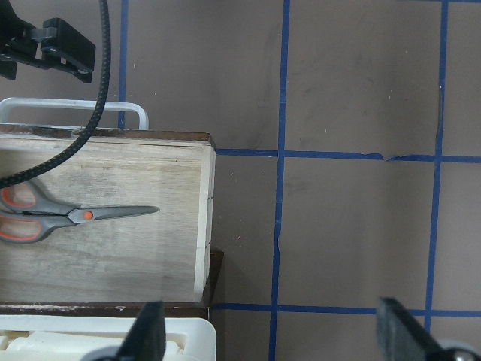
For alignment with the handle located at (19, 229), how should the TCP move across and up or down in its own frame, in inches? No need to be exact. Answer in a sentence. The gripper should go 11 in left and 1 in down.
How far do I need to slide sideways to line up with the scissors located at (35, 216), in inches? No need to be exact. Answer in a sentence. It's 10 in left.
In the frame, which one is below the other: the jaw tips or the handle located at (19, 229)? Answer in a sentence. In the frame, the jaw tips are below the handle located at (19, 229).
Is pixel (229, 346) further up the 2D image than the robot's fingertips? No.
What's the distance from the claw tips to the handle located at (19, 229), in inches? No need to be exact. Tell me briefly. About 15 in from the handle located at (19, 229).
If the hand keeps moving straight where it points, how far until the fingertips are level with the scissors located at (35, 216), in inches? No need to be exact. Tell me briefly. Around 9 in forward.
